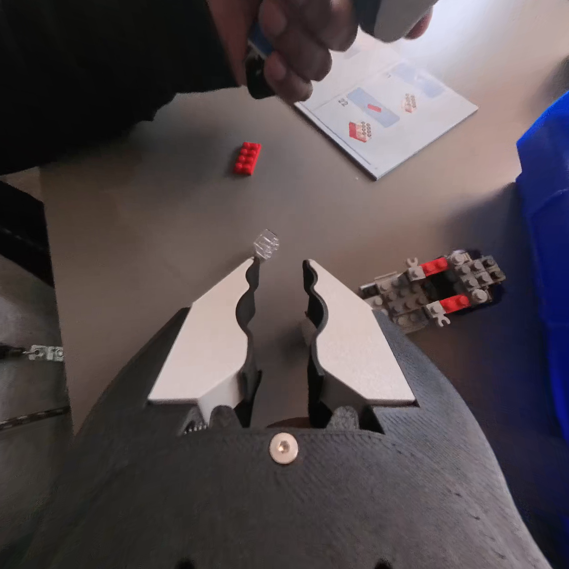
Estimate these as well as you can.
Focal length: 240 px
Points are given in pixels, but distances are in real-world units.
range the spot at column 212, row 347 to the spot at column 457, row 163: 9.6 inches
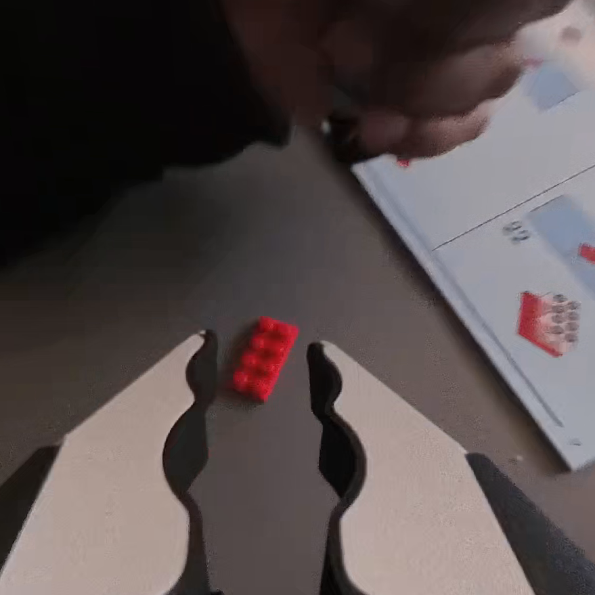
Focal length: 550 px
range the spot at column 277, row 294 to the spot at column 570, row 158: 5.1 inches
